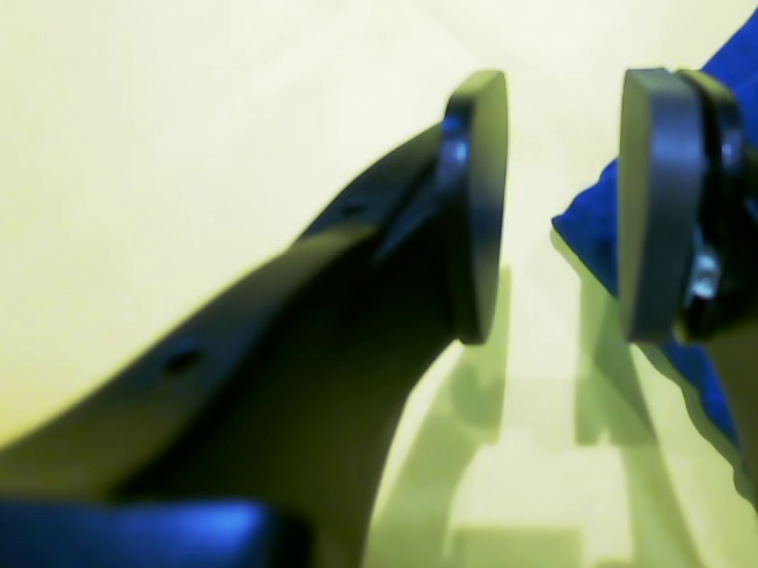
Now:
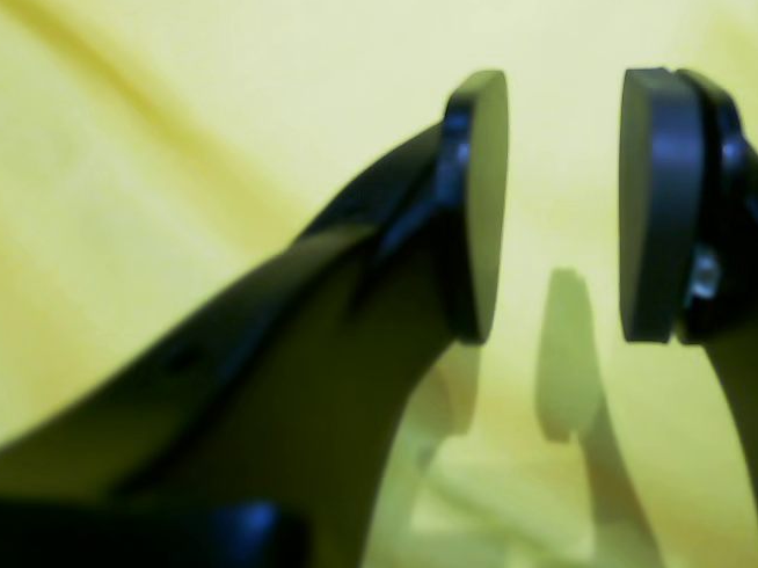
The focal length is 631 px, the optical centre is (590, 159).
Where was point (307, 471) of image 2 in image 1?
on the gripper
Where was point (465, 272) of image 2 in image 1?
on the gripper
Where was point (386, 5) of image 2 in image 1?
[54, 149]
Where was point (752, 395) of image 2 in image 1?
on the gripper
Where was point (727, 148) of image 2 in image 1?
on the gripper
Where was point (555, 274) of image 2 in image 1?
hidden
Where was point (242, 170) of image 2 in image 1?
out of view
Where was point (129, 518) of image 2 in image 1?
on the gripper
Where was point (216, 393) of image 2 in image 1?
on the gripper
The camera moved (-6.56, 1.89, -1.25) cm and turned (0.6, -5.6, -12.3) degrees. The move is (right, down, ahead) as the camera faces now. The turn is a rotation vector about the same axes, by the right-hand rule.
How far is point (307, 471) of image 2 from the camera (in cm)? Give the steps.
Same point in image 1: it moves with the camera, so can't triangulate
Depth by eye: about 6.3 cm
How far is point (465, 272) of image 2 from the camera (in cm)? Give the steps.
Same point in image 1: it moves with the camera, so can't triangulate
Depth by eye: about 9.1 cm
